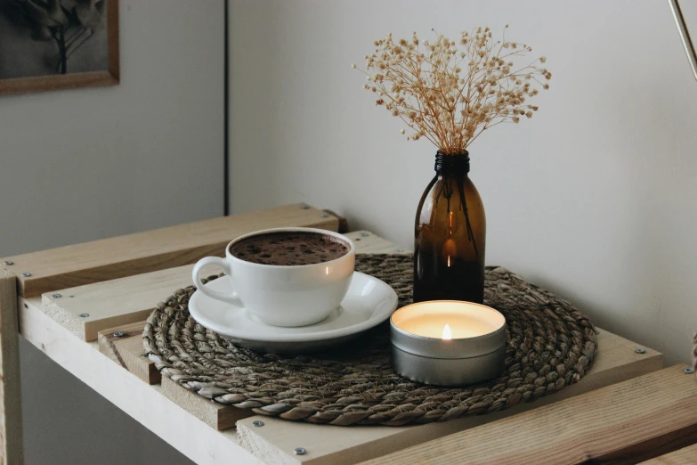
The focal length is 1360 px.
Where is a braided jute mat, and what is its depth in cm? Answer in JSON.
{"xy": [368, 358], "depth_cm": 100.4}
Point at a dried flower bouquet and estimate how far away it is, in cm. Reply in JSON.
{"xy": [454, 85], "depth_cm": 101.6}
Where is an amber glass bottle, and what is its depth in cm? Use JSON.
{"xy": [449, 236], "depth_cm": 105.0}
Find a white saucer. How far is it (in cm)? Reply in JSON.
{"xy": [299, 339], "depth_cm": 97.8}
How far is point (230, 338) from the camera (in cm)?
99.0
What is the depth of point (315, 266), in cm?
98.3
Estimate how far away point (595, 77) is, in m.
1.072
